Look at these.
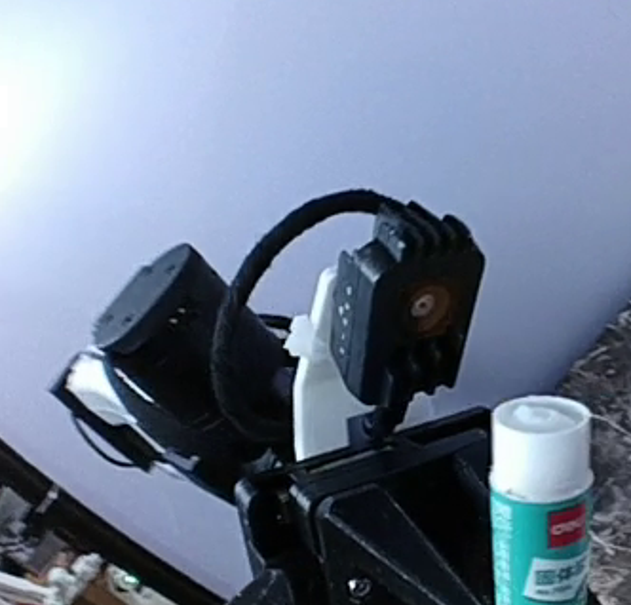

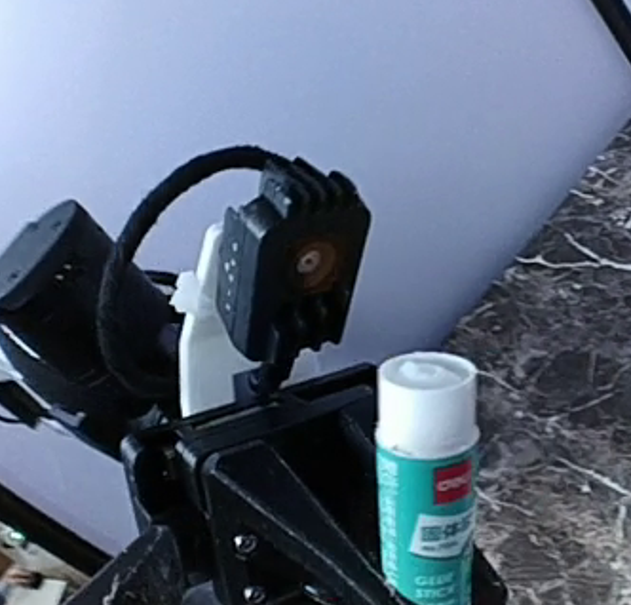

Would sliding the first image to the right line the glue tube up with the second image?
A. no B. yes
A
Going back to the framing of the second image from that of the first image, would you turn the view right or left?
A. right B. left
A
